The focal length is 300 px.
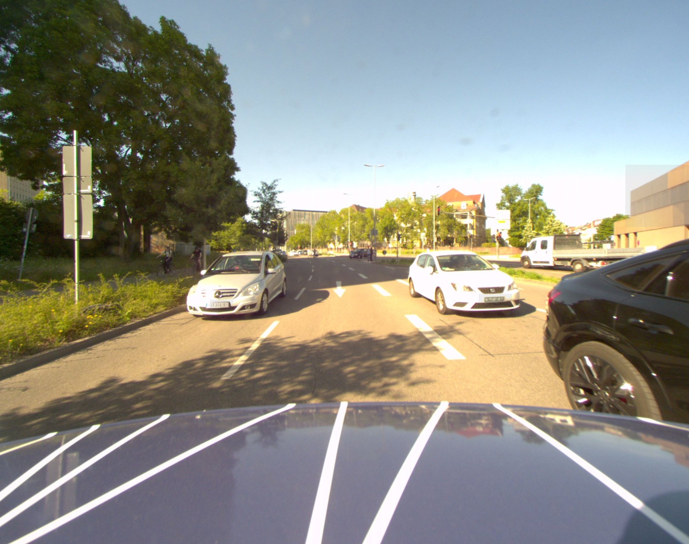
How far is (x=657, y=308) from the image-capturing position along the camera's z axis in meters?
1.99

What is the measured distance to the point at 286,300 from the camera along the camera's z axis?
10.3m

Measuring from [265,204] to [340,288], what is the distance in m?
13.5

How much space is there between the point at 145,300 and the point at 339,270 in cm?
1550

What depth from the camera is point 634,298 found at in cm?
213

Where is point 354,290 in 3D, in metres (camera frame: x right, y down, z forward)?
(0.40, 0.73, 12.49)

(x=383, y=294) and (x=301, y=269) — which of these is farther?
(x=301, y=269)

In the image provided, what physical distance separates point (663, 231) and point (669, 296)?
3443 cm

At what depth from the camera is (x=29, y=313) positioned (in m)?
5.46

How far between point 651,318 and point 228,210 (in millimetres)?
12093

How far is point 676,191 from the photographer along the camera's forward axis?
76.5 feet

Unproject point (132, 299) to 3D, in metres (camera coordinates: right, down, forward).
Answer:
(-5.66, 0.71, 7.96)

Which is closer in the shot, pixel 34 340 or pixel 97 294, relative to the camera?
pixel 34 340

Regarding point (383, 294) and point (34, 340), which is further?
point (383, 294)

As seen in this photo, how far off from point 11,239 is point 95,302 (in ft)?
71.2

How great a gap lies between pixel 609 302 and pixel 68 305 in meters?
9.28

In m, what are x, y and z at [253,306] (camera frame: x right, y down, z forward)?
(-2.10, 0.78, 6.91)

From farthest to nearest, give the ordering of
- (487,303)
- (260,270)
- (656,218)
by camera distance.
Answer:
(656,218)
(260,270)
(487,303)

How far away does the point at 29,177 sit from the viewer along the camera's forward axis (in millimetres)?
20555

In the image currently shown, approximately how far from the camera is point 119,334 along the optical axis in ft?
20.1

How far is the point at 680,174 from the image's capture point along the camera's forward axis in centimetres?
2238

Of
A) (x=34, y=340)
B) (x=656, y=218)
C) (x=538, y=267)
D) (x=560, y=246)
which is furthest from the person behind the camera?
(x=656, y=218)

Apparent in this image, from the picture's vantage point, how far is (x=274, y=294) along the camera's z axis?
28.2 ft
